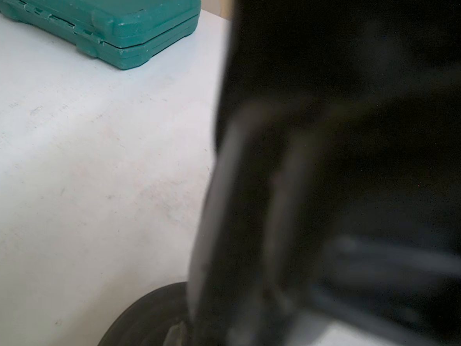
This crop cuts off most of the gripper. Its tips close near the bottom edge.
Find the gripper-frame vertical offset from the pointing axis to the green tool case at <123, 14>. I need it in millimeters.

Move 123 mm up.

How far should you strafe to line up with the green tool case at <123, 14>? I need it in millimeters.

96 mm to the left or so.

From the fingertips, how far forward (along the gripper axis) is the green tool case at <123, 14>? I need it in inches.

Close to 10.7 in.

